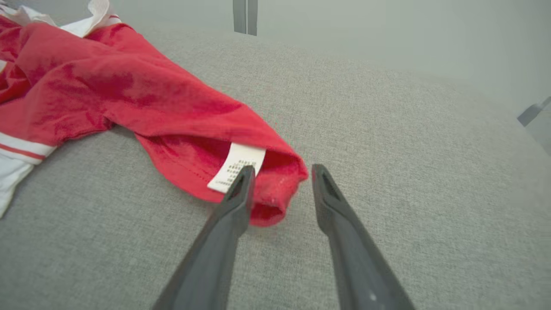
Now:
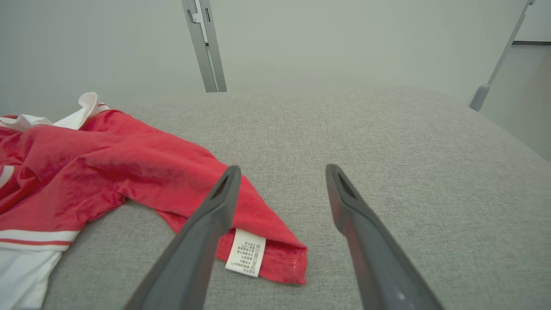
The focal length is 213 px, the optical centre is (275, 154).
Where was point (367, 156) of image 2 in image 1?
[392, 146]
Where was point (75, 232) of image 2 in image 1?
[51, 148]
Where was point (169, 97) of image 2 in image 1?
[190, 26]
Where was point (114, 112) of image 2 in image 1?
[124, 26]
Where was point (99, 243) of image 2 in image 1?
[74, 165]
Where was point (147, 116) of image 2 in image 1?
[160, 41]
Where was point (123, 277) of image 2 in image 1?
[90, 208]
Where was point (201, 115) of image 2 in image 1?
[218, 54]
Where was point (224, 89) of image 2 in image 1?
[254, 34]
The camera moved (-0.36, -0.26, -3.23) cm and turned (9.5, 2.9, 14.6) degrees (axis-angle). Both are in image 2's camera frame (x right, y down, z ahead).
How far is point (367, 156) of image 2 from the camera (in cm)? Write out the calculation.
In image 1: (392, 146)
Lens distortion: small
Corrected for the turn = (392, 146) rotated by (-9.5, -2.9, -14.6) degrees = (377, 154)
Disparity in x = 377 − 367 = 10 px
Pixels from centre = 377 − 275 = 102 px
Depth = (focal length × move right − pixels from centre × move ahead) ÷ disparity = (213 × (-0.36) − 102 × (-3.23)) ÷ 10 = (-76.68 − (-329.46)) ÷ 10 = 252.78 ÷ 10 = 25.3 cm
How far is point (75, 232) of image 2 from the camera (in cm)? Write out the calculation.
In image 1: (51, 148)
Lens distortion: too large to triangulate
Depth by eye ≈ 18.1 cm
